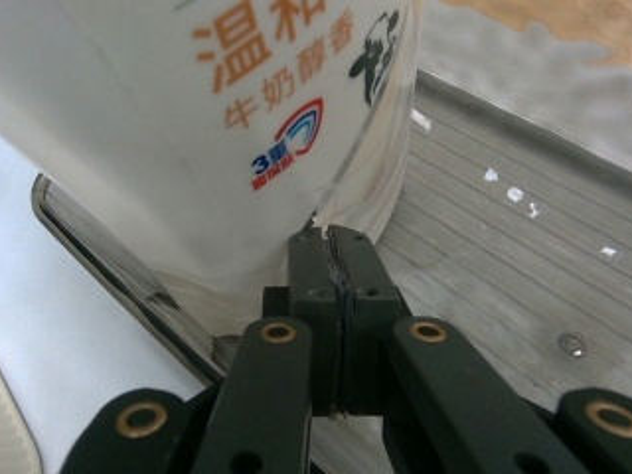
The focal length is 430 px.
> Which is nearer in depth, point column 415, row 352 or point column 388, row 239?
point column 415, row 352
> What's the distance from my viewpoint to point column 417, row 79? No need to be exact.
approximately 20 centimeters
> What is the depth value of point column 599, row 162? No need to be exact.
approximately 17 centimeters
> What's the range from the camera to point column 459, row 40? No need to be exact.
approximately 18 centimeters
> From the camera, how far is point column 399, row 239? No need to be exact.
approximately 17 centimeters
